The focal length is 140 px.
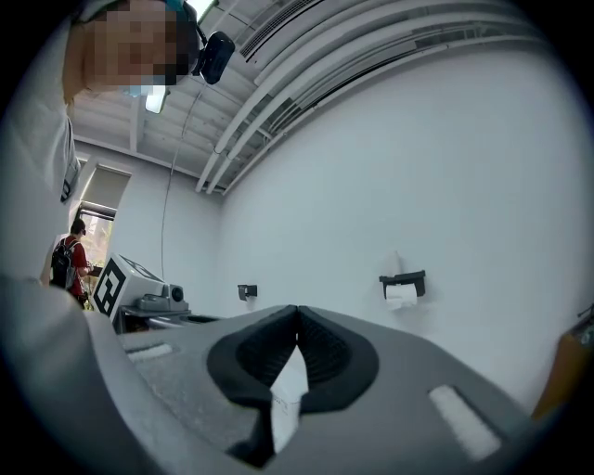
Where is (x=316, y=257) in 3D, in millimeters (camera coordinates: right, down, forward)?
(105, 123, 818)

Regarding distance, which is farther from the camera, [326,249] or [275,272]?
[275,272]

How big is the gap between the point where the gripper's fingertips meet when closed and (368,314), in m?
0.64

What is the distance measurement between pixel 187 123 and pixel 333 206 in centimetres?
208.7

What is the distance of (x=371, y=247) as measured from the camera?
0.62 metres

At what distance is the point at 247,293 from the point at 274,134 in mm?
1652

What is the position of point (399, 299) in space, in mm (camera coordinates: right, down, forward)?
(350, 216, 400)

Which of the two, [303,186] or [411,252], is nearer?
[411,252]

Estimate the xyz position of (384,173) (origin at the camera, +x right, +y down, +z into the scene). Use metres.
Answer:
(0.452, -0.334, 0.630)

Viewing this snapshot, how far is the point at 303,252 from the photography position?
889 millimetres

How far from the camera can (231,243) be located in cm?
166.3

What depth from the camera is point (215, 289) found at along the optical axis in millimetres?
1804

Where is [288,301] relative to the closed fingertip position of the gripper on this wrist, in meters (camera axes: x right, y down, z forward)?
(-0.060, 0.379, 0.785)

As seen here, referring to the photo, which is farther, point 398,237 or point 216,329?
point 398,237

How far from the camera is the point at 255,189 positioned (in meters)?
1.51

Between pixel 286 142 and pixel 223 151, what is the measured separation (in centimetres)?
86.5

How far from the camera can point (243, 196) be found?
169.4 centimetres

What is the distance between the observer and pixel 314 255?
82.9cm

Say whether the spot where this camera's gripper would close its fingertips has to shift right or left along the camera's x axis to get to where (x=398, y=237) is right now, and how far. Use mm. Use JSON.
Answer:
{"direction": "right", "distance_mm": 453}

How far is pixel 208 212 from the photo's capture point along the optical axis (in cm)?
203.6

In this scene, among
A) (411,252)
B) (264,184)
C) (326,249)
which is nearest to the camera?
(411,252)

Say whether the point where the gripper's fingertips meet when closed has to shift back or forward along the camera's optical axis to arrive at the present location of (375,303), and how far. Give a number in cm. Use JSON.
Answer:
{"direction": "forward", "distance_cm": 44.8}

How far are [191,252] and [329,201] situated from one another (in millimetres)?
1983

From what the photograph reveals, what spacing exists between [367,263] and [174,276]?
2.18m

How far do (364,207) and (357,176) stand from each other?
19.8 centimetres

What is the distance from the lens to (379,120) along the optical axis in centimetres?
68.0

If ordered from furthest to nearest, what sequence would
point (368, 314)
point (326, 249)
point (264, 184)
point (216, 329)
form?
point (264, 184)
point (326, 249)
point (368, 314)
point (216, 329)
